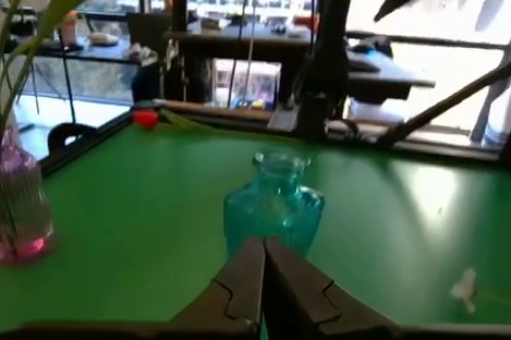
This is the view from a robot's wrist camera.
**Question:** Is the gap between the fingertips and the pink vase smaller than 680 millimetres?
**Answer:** Yes.

